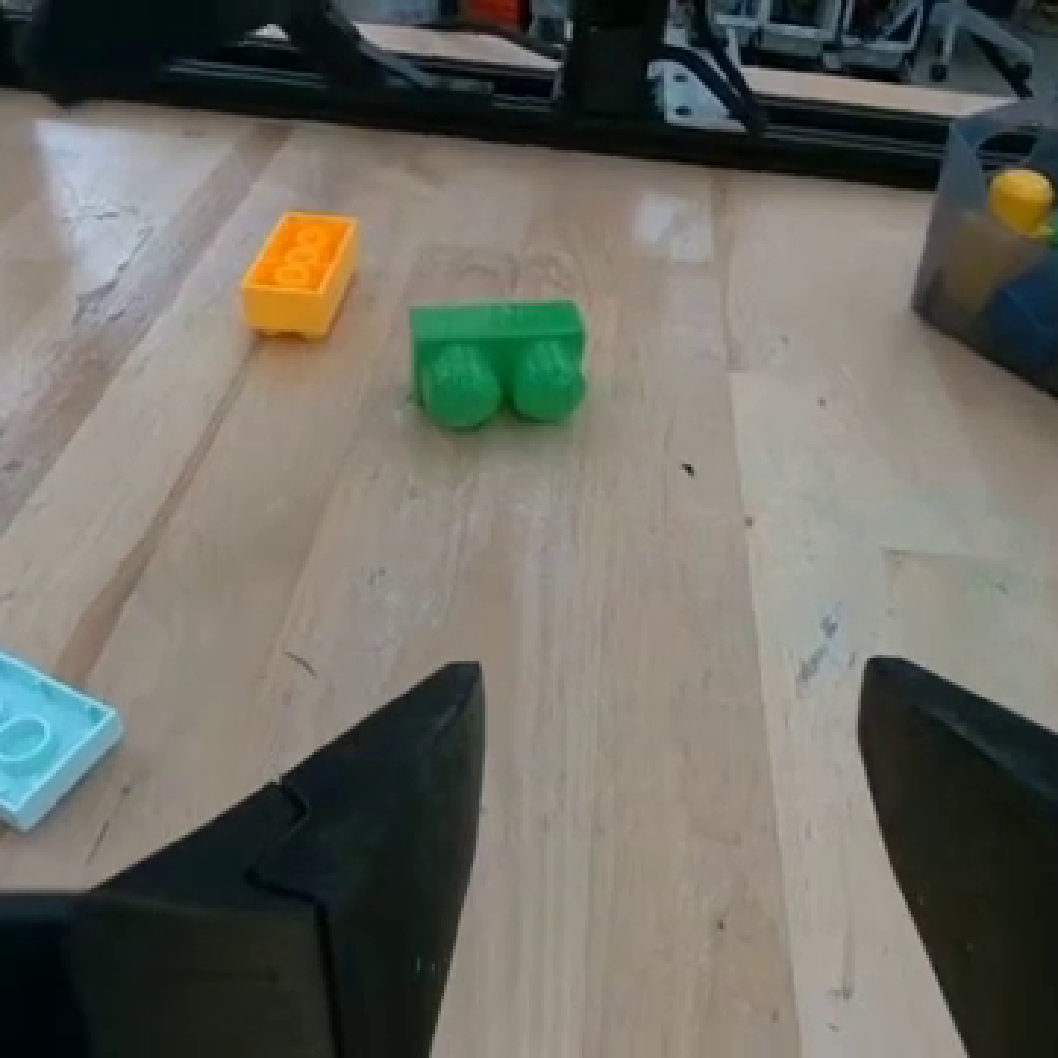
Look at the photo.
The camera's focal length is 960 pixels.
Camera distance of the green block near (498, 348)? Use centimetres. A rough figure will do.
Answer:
34
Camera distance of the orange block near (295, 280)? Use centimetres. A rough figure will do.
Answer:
38
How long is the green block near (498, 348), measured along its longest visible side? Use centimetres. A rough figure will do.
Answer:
6
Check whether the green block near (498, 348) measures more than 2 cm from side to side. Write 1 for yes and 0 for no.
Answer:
1
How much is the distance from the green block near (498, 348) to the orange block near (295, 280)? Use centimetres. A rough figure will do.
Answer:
10
